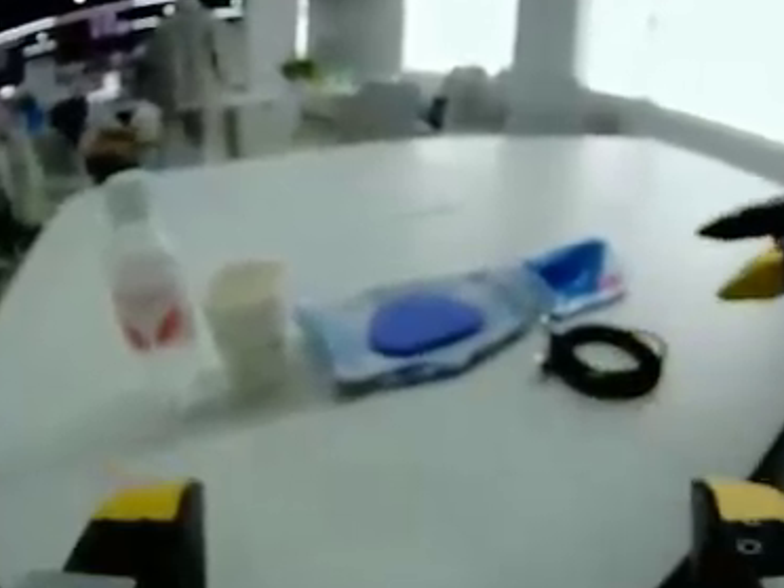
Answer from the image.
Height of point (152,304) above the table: 9 centimeters
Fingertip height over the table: 12 centimeters
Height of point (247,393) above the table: 0 centimeters
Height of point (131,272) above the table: 12 centimeters
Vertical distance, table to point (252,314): 7 centimeters
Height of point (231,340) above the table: 5 centimeters
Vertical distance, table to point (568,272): 2 centimeters
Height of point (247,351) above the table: 4 centimeters
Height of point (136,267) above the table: 12 centimeters
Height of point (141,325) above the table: 8 centimeters
